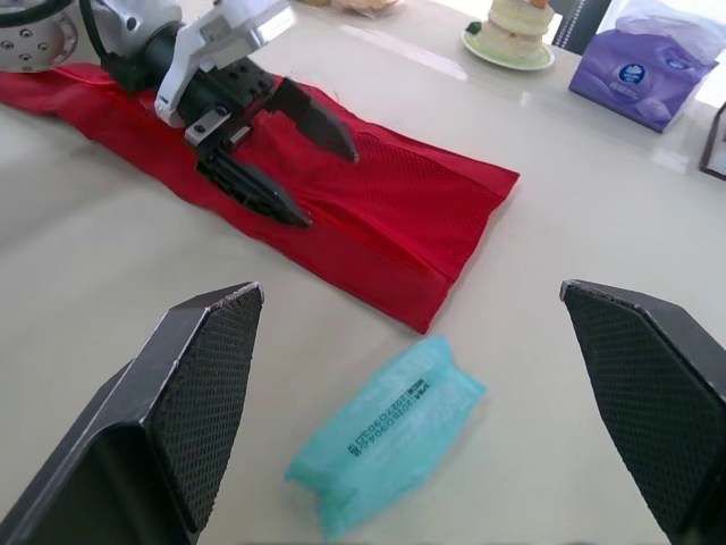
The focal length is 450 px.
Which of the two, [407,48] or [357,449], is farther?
[407,48]

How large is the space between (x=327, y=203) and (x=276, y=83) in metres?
0.114

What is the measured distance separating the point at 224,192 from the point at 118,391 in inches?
10.17

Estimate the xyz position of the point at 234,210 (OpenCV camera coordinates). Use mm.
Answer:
(-91, -41, 304)

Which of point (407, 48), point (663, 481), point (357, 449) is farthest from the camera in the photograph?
point (407, 48)

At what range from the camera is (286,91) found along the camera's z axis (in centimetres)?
32.1

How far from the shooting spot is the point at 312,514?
0.618ft

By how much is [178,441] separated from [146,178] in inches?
12.00

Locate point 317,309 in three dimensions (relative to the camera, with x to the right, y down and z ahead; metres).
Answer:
(-0.029, 0.023, 0.265)

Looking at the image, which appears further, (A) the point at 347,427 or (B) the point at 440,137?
(B) the point at 440,137

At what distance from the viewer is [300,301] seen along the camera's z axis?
0.267m

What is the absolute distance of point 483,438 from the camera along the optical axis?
0.724 feet

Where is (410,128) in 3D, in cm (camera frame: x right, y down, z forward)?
(4.0, -13.1, 40.7)

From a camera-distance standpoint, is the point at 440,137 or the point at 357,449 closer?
the point at 357,449

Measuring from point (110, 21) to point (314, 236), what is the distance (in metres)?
0.179

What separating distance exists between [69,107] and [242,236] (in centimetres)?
19.4

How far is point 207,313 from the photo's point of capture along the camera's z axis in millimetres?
76

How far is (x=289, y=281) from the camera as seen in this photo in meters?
0.275

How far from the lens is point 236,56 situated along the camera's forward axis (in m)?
0.250

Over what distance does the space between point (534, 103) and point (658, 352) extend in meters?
0.480

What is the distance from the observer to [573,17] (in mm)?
711

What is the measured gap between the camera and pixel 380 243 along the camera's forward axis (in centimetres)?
29.7

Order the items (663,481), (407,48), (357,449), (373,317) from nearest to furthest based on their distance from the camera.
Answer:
(663,481)
(357,449)
(373,317)
(407,48)
